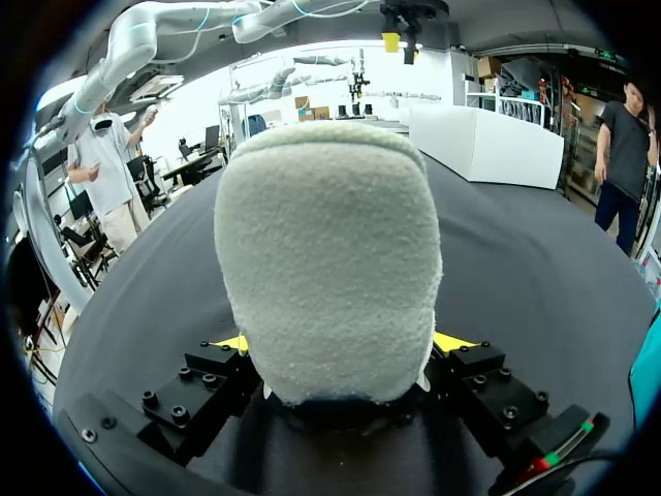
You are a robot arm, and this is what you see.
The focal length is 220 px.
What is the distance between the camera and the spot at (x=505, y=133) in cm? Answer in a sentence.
The camera sees the spot at (x=505, y=133) at a depth of 27.1 cm.
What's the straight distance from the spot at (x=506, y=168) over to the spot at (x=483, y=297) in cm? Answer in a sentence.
Between the spot at (x=506, y=168) and the spot at (x=483, y=297), the distance is 33.9 cm.
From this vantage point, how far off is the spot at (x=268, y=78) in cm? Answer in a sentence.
The range from the camera to the spot at (x=268, y=78) is 121.8 cm.
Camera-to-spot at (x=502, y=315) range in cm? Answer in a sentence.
The z-distance from the camera to the spot at (x=502, y=315) is 12.5 cm.
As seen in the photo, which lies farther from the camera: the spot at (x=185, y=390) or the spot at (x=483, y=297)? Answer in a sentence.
In terms of distance to the camera, between the spot at (x=185, y=390) and the spot at (x=483, y=297) the larger belongs to the spot at (x=483, y=297).
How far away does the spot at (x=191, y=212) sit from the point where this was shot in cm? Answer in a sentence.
The camera depth at the spot at (x=191, y=212) is 33.2 cm.
